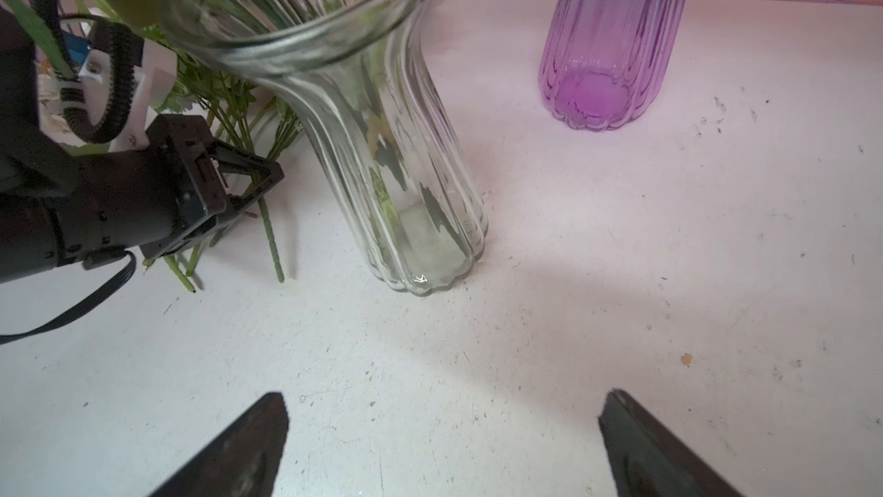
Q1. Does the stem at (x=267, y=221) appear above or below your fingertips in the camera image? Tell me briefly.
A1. The stem at (x=267, y=221) appears above the fingertips in the camera image.

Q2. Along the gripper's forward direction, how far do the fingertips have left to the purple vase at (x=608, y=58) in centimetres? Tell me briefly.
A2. 21.6 cm ahead.

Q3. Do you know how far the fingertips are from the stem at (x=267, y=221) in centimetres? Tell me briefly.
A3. Roughly 29.8 cm.

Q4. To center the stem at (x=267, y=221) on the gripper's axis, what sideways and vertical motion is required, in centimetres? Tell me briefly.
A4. Go 17.0 cm left and 6.6 cm down.

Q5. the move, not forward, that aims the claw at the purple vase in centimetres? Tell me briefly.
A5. About 12.9 cm right and 7.3 cm up.

